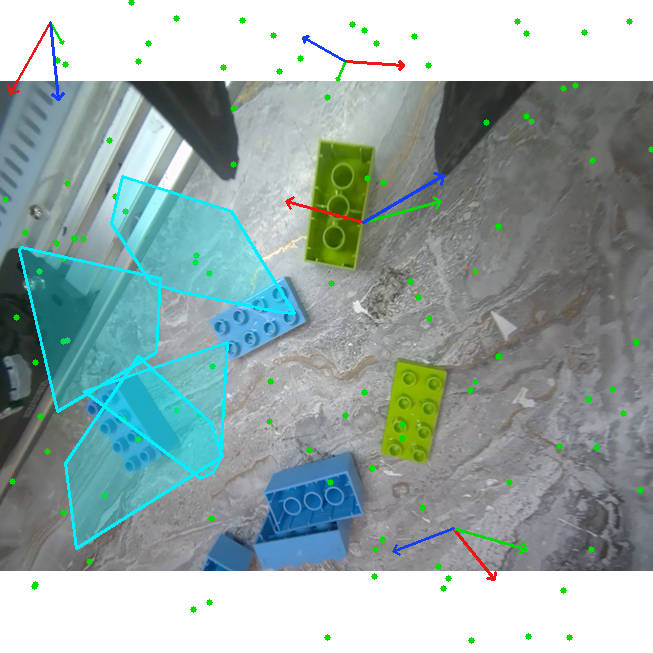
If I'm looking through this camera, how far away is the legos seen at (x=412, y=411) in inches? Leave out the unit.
7.2
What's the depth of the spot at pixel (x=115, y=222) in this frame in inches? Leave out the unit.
8.2
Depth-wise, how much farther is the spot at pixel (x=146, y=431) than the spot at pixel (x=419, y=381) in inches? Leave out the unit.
1.3
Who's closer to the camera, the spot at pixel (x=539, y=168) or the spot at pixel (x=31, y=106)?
spot at pixel (x=539, y=168)
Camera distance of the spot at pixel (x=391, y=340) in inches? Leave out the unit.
7.4
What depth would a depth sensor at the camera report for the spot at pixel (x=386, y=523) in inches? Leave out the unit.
8.3
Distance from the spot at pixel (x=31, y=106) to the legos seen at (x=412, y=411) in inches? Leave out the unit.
13.3
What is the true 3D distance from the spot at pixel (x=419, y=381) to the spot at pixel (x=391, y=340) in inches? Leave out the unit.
1.2
